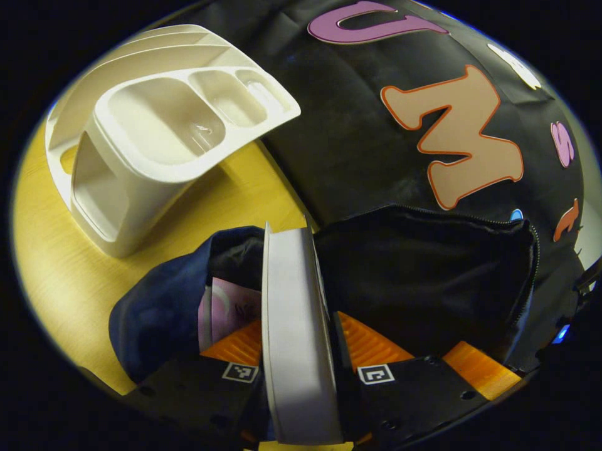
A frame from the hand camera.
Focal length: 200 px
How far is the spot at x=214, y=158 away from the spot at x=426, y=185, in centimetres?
43.5 centimetres
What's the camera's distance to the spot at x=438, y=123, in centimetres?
The spot at x=438, y=123 sits about 28.2 centimetres away.
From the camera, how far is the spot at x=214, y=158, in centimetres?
Maybe 10.7 centimetres.
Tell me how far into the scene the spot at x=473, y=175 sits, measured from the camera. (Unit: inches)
12.3 inches from the camera.
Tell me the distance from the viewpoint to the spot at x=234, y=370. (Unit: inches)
2.5 inches from the camera.
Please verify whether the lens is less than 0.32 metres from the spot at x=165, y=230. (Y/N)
Y.
